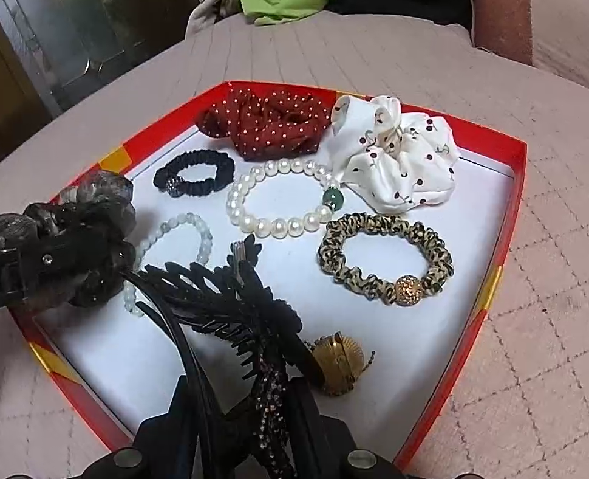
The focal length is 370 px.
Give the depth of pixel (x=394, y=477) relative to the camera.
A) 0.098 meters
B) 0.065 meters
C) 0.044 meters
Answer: B)
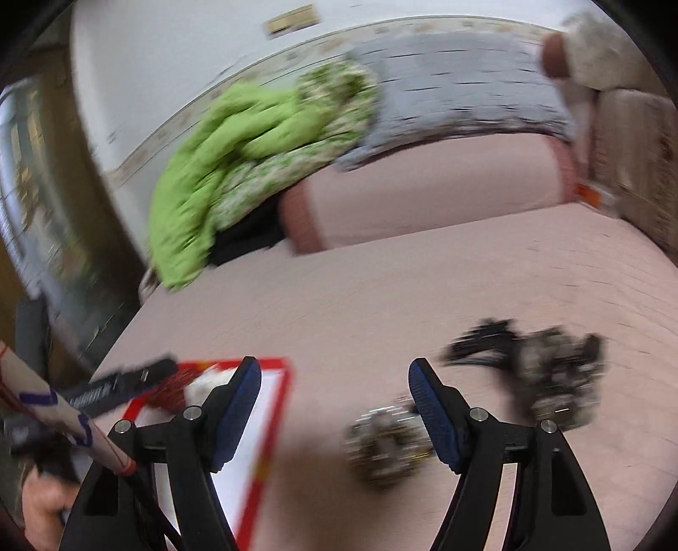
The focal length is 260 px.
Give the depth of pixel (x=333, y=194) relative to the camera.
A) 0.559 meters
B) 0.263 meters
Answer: A)
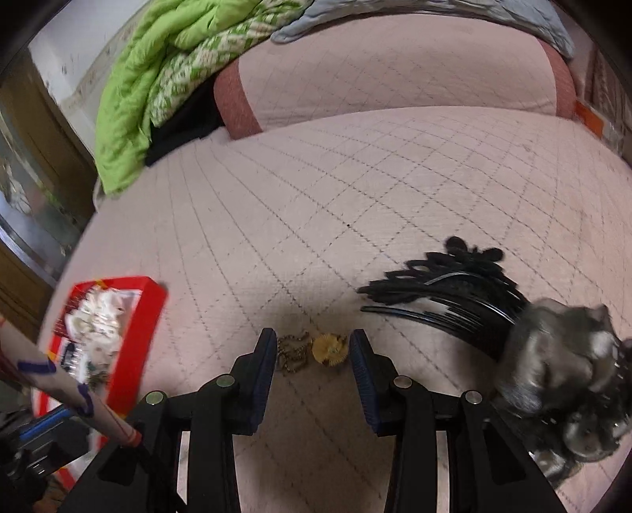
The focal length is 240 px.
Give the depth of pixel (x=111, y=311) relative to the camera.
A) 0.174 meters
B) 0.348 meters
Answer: A)
